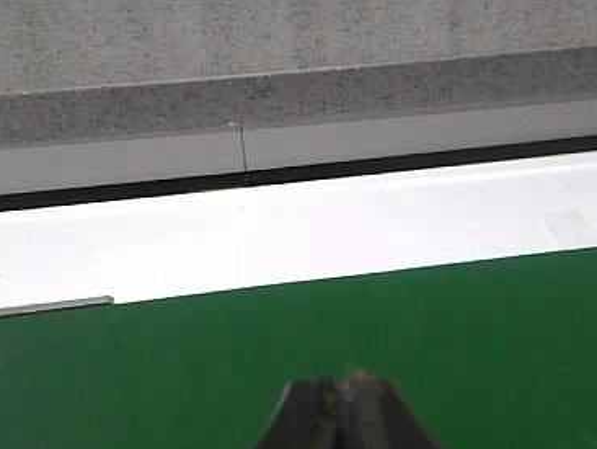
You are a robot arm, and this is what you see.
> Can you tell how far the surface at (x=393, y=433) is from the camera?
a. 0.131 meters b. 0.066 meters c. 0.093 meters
c
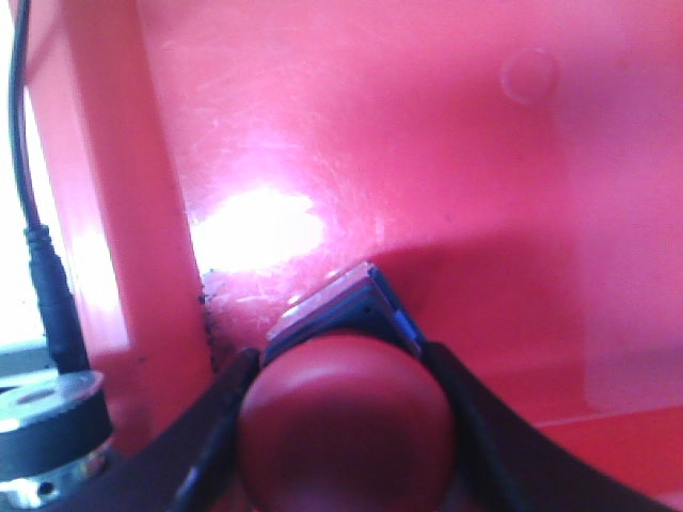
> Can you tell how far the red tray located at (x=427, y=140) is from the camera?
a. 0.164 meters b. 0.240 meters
a
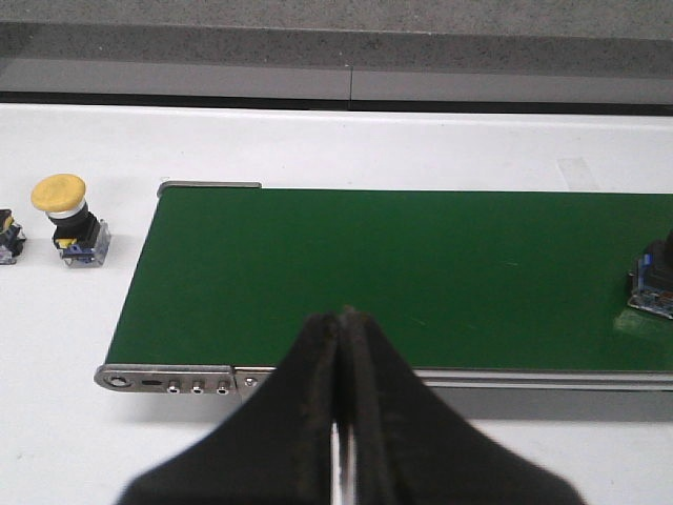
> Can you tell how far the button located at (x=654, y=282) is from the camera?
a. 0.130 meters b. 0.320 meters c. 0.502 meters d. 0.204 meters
b
